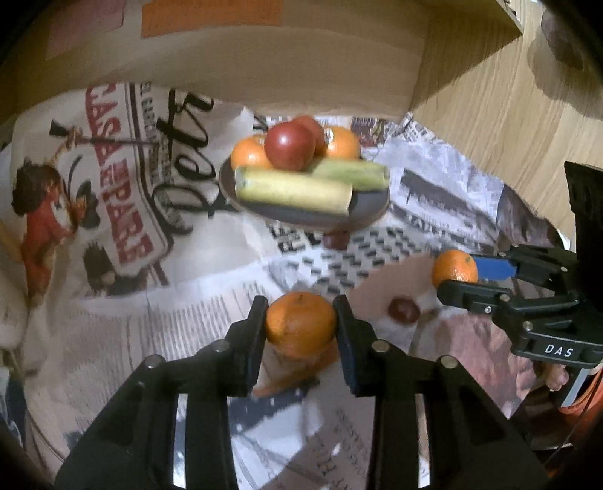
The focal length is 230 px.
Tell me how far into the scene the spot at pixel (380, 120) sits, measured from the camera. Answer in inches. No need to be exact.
17 inches.
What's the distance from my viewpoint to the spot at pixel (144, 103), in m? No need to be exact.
0.17 meters.
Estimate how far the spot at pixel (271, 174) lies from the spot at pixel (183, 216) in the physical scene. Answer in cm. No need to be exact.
10 centimeters.
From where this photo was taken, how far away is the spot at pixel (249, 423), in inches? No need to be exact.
4 inches.
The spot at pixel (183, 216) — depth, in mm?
212 millimeters.
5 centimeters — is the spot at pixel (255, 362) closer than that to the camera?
No.
